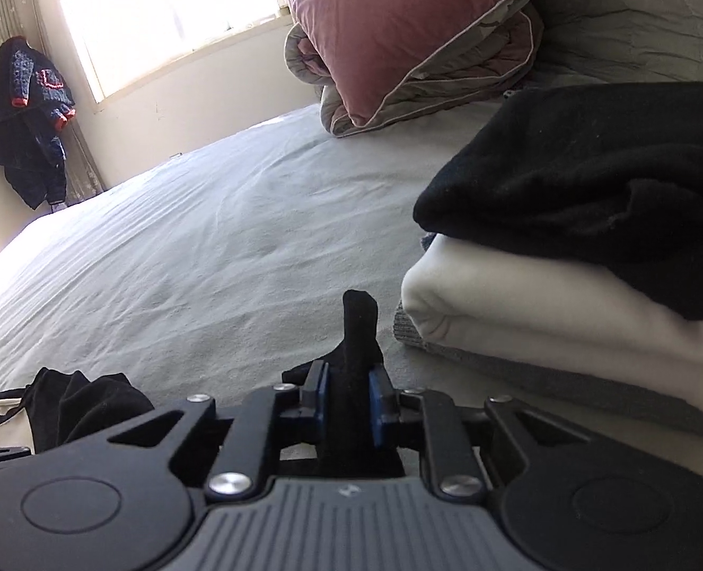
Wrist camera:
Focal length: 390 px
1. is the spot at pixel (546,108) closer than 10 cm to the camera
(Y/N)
N.
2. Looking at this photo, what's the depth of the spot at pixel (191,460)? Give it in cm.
6.9 cm.
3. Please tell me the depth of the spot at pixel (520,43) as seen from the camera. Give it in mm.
601 mm.
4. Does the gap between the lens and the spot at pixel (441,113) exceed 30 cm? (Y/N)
Y.
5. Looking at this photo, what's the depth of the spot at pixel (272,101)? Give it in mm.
2153 mm.
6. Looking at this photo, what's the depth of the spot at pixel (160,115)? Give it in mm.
2114 mm.
